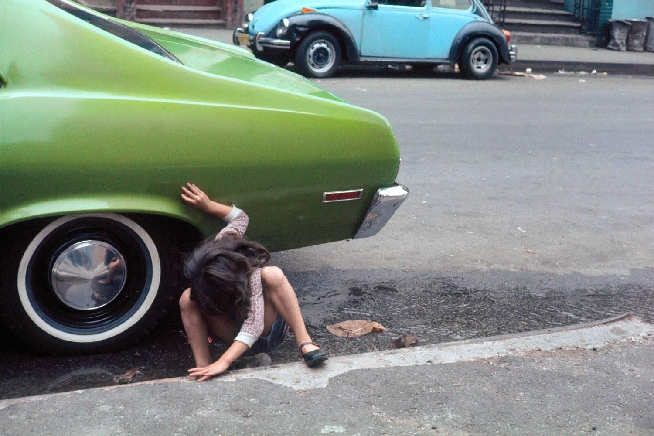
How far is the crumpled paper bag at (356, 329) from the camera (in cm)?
380.7
